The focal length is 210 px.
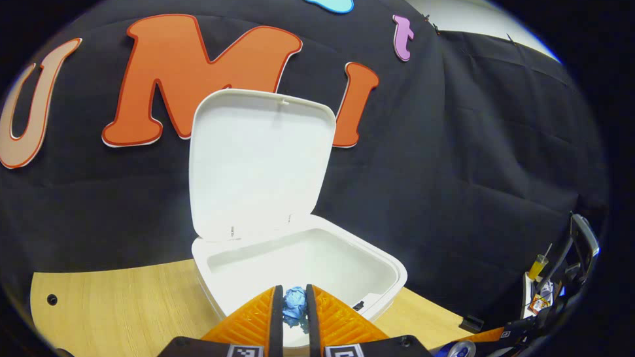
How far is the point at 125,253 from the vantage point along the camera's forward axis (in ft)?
1.032

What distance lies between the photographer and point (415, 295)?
0.459 meters

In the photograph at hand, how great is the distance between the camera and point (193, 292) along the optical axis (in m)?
0.381

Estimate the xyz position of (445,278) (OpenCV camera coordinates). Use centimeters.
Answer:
(59.6, 48.2, 70.9)

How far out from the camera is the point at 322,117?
273 millimetres

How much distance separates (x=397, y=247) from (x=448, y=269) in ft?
1.034

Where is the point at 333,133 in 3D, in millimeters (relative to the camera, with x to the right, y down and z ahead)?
(24, -74, 297)

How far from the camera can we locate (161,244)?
39.0cm

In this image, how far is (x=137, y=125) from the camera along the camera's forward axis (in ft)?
0.874

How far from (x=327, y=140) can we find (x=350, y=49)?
1.362ft

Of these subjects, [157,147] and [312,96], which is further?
[312,96]

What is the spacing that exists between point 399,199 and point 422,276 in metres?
0.383

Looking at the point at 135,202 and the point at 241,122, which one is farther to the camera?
the point at 135,202

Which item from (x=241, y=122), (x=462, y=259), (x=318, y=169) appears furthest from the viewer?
(x=462, y=259)

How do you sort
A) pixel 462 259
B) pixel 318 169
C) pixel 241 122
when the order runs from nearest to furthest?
pixel 241 122 < pixel 318 169 < pixel 462 259

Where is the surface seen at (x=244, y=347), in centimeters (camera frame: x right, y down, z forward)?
(-2.7, 7.6, 5.3)

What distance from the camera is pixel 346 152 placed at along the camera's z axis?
630 mm

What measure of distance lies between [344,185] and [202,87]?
52.8cm

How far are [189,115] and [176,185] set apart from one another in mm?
173

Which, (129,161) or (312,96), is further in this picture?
(312,96)

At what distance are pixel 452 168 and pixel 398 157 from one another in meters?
0.203

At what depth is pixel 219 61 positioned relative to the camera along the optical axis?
318mm

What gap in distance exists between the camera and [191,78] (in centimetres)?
30.2
